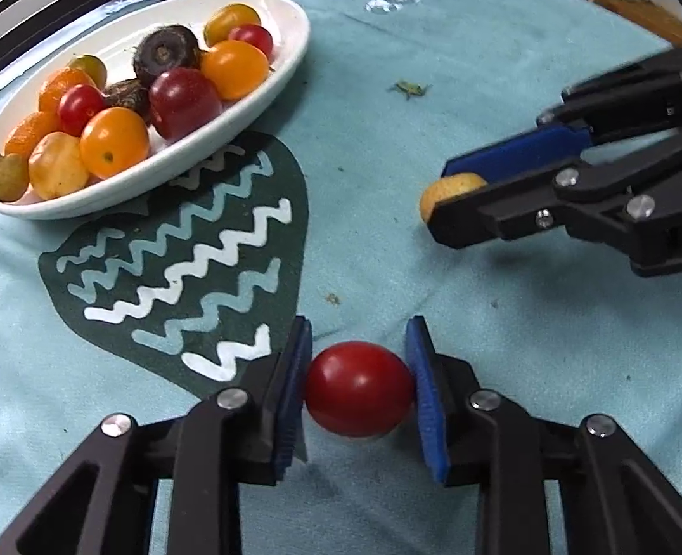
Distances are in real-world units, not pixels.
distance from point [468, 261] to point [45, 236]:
216 mm.
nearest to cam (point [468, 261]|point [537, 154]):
Point [537, 154].
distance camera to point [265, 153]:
190 mm.
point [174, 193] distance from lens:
181 mm.
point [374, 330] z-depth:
141 mm.
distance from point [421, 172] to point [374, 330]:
80 mm.
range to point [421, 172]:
175 mm.
